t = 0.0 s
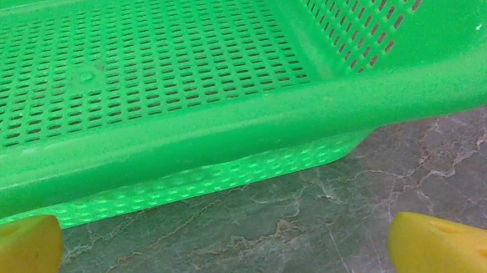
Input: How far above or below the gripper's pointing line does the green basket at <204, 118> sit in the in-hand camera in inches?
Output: 1.6 inches up.
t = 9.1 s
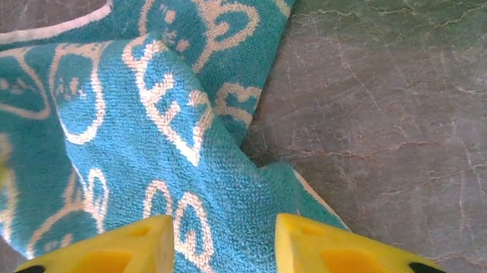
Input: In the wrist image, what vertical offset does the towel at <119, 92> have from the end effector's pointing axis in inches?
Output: 0.7 inches up.
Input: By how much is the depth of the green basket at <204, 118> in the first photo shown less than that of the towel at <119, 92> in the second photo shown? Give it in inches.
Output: 2.5 inches.
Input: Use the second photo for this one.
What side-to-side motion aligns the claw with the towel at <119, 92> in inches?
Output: 1.7 inches to the left.
